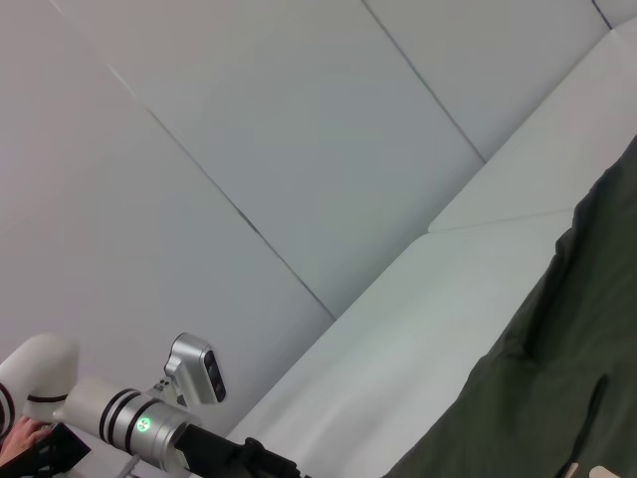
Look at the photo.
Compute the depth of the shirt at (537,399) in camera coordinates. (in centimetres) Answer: ~45.5 cm
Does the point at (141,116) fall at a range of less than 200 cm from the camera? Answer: yes
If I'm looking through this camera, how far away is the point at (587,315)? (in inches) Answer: ~19.9 in
